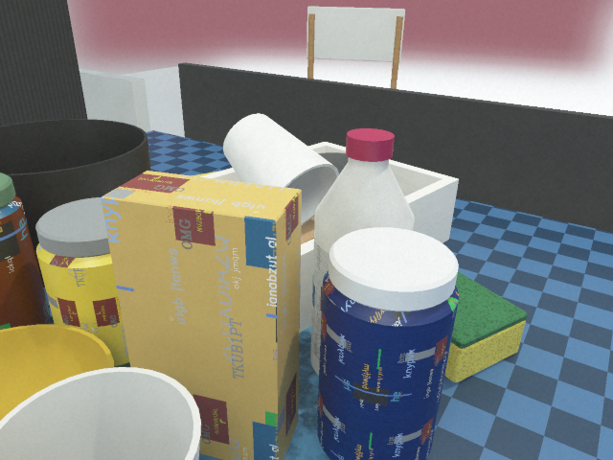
Okay, how far behind the jar near column 384, row 343 does the cup near column 278, row 160 sit? [millimetres] Reply in plain English.
190 mm.
nearer the camera? pixel column 381, row 47 or the box near column 214, row 301
Reply in plain English.
The nearer one is the box near column 214, row 301.
Which sits closer to the camera, pixel column 143, row 417 or pixel column 599, row 252, in this frame? Reply in plain English.
Pixel column 143, row 417 is closest.
